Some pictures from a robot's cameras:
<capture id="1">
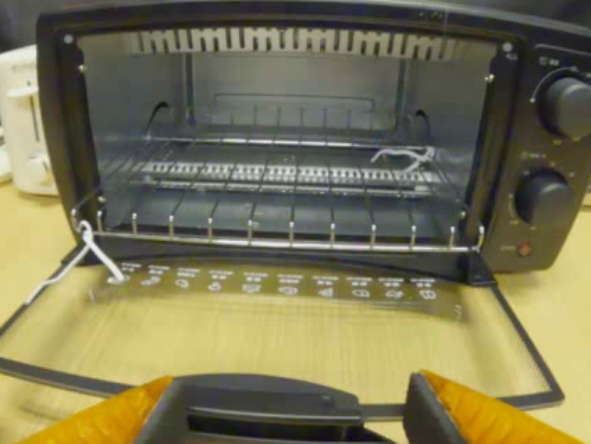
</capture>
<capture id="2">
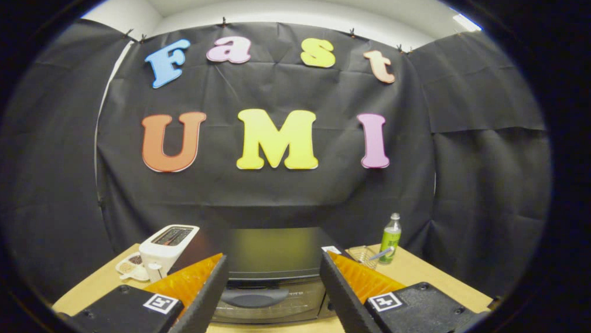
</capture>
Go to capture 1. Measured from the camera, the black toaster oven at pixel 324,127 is 44.9 centimetres away.
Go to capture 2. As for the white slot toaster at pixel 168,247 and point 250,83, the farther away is point 250,83.
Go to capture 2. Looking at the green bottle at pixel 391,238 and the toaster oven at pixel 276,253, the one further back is the green bottle.
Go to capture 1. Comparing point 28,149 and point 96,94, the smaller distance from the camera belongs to point 96,94.
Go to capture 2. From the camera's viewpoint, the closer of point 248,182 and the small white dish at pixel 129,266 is the small white dish at pixel 129,266.
